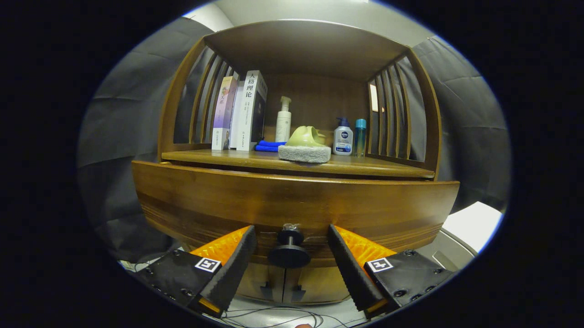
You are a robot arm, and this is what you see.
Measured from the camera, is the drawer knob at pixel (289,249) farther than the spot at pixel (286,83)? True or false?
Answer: false
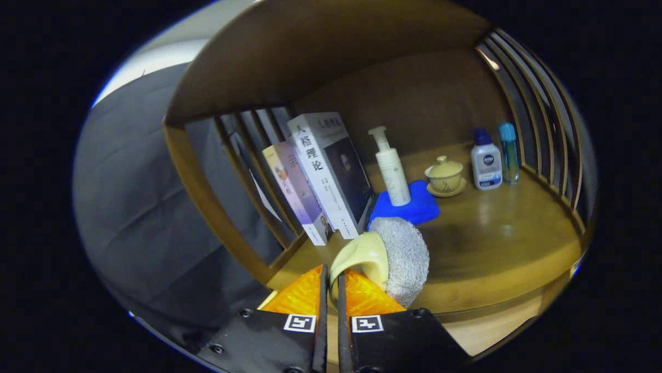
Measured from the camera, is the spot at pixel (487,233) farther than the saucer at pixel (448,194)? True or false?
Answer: false
